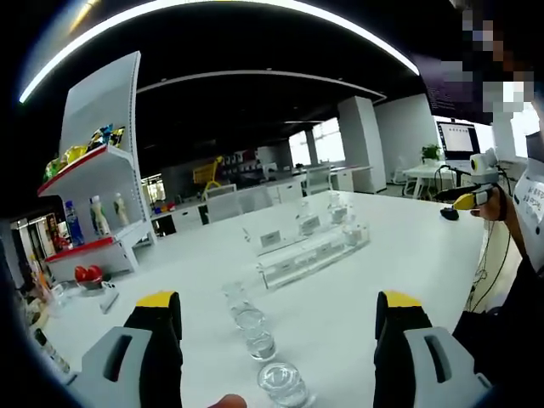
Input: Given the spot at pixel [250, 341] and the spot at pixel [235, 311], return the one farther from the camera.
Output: The spot at pixel [235, 311].
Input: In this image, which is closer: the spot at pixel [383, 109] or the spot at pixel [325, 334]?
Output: The spot at pixel [325, 334].
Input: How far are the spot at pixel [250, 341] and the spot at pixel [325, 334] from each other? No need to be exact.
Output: 0.13 metres.
